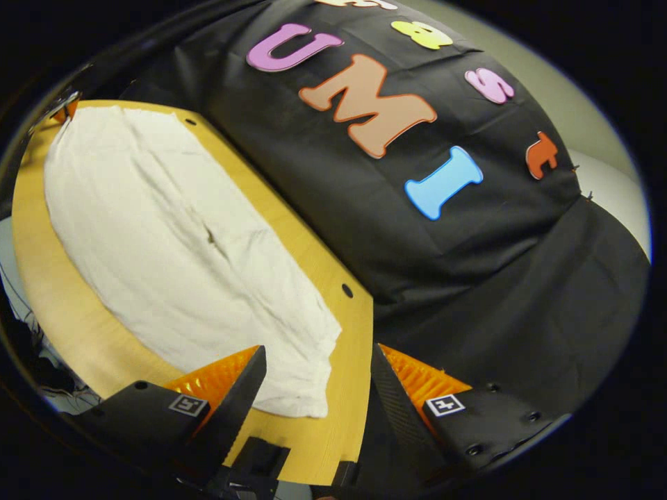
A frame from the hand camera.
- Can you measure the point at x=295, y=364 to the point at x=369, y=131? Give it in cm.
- 75.4 centimeters.
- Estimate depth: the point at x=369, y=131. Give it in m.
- 0.635 meters.
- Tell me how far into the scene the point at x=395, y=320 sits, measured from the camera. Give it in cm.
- 94.0 centimeters.
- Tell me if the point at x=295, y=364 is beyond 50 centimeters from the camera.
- No.
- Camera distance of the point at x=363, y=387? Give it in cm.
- 41.6 centimeters.
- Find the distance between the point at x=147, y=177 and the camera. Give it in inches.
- 10.4 inches.
